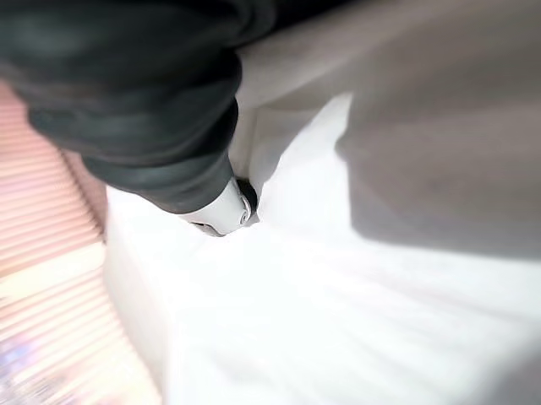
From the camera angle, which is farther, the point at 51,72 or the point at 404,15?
the point at 404,15

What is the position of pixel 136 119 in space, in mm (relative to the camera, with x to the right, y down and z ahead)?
(-32, -25, 71)

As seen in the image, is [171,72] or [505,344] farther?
[505,344]

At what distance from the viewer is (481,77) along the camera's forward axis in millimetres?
93

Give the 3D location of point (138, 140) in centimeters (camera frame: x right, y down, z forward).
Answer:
(-3.4, -2.1, 7.6)

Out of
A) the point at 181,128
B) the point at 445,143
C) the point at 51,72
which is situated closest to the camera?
the point at 51,72

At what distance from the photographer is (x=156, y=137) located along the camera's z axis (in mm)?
76

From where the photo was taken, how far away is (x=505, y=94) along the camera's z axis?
9.2cm

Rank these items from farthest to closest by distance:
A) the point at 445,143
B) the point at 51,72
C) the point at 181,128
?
1. the point at 445,143
2. the point at 181,128
3. the point at 51,72

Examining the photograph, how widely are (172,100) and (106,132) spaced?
0.021 m

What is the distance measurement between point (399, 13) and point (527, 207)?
8.4 centimetres

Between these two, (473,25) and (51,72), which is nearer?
(51,72)

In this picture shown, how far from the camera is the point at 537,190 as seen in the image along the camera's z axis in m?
0.095

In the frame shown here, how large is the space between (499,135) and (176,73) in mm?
112

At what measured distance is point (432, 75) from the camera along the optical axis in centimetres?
10.0

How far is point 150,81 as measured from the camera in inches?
2.48

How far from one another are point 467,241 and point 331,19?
0.097 meters

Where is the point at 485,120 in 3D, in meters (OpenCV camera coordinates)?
(0.083, -0.035, 0.097)

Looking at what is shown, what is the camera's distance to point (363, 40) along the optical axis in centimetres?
9.5

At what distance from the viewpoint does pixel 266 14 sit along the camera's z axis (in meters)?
0.072

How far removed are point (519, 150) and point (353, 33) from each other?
0.236 feet

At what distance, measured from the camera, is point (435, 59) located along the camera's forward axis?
0.097 meters

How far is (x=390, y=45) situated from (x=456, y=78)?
0.089ft
